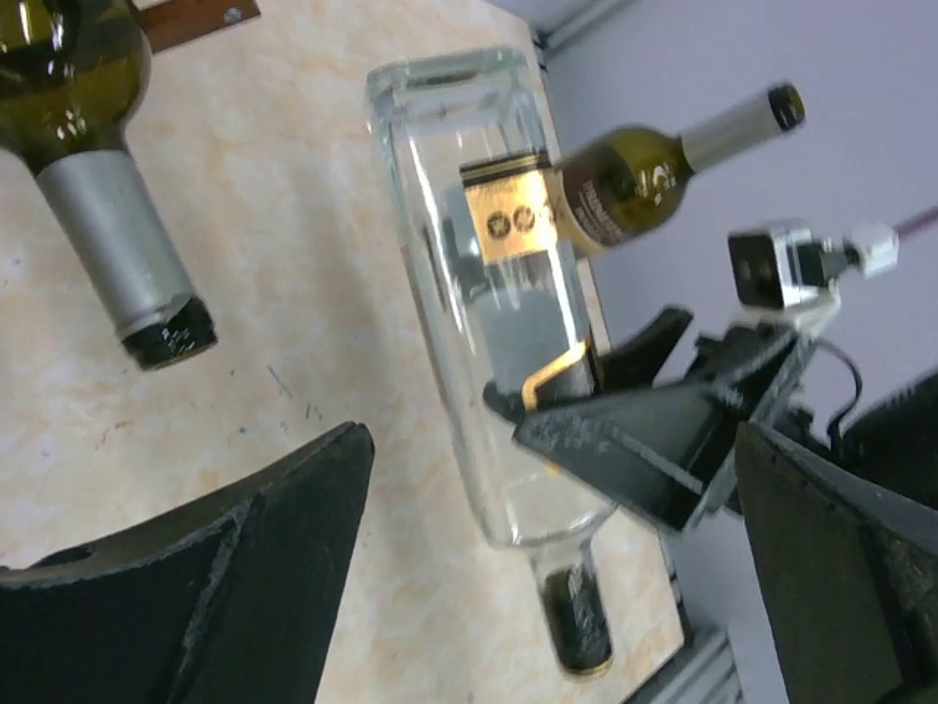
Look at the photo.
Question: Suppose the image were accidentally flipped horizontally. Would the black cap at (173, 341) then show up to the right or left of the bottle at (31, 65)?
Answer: Left

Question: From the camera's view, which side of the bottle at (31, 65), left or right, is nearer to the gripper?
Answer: Right

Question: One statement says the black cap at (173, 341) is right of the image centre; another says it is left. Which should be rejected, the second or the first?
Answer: The first

